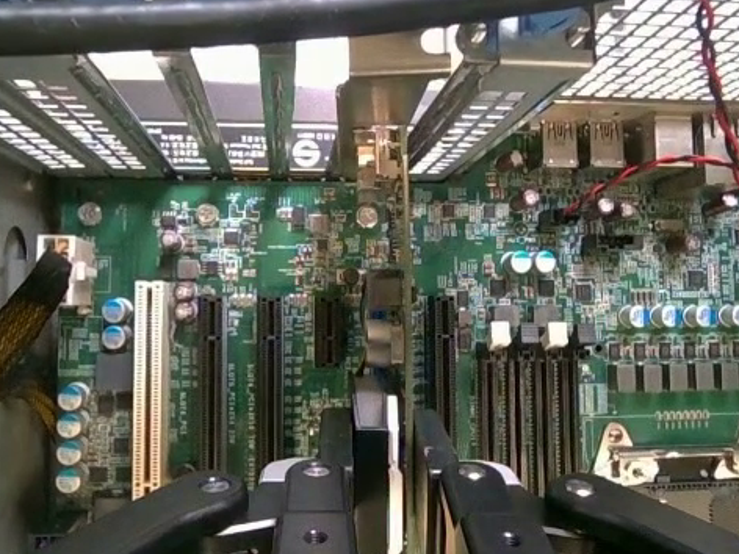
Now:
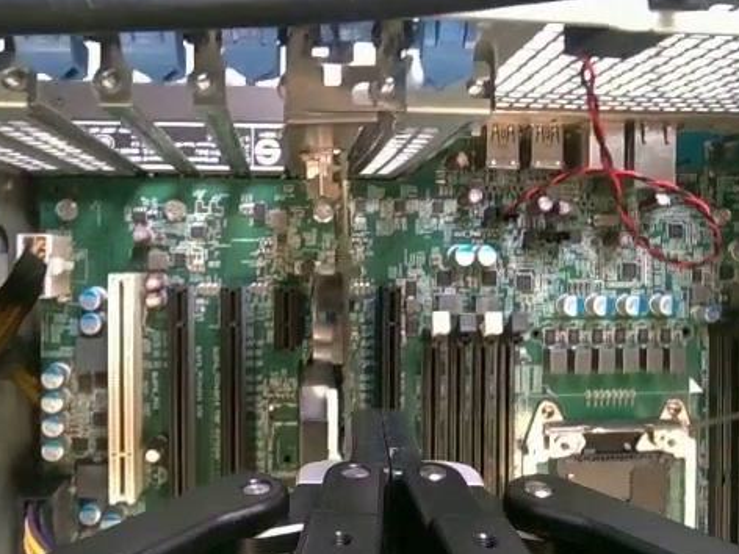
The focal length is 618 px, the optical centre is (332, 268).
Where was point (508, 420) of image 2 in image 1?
[572, 444]
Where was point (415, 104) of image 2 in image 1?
[509, 55]
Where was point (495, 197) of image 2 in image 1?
[550, 201]
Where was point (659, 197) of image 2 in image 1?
[727, 199]
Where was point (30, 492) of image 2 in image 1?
[42, 528]
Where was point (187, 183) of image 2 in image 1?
[220, 187]
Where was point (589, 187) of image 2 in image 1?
[648, 190]
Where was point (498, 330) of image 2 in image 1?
[563, 342]
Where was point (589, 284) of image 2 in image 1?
[653, 293]
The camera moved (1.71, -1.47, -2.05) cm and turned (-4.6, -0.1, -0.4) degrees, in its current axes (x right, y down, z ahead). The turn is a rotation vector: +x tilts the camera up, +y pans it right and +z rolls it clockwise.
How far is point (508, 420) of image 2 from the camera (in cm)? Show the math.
In image 1: (572, 444)
Lens distortion: small
Without the rotation = (572, 444) rotated by (4.6, 0.1, 0.4) degrees = (568, 393)
Parallax in x = 568 - 508 = 60 px
Pixels from centre = 568 - 332 = 236 px
Depth = (focal length * move right - pixels from centre * move ahead) / parallax = (618 * 1.71 - 236 * (-2.05)) / 60 = (1056.78 - (-483.8)) / 60 = 1540.58 / 60 = 25.7 cm
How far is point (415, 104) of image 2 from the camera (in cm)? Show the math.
In image 1: (509, 55)
Lens distortion: small
Without the rotation = (509, 55) rotated by (4.6, 0.1, 0.4) degrees = (518, -1)
Parallax in y = -1 - 104 = -105 px
Pixels from centre = -1 - 268 = -269 px
Depth = (focal length * move down - pixels from centre * move ahead) / parallax = (618 * (-1.47) - (-269) * (-2.05)) / (-105) = (-908.46 - 551.45) / (-105) = -1459.91 / (-105) = 13.9 cm
